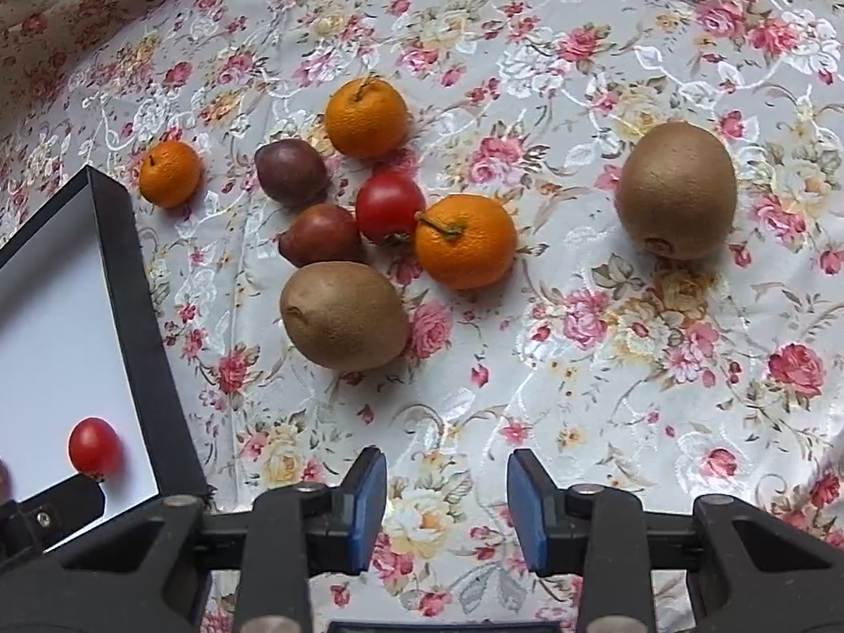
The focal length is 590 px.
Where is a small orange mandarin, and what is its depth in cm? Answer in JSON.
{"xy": [464, 239], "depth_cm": 24.6}
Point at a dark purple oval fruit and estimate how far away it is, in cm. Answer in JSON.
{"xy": [293, 175], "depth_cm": 28.7}
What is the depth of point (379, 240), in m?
0.28
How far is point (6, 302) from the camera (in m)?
0.36
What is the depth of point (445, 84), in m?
0.30
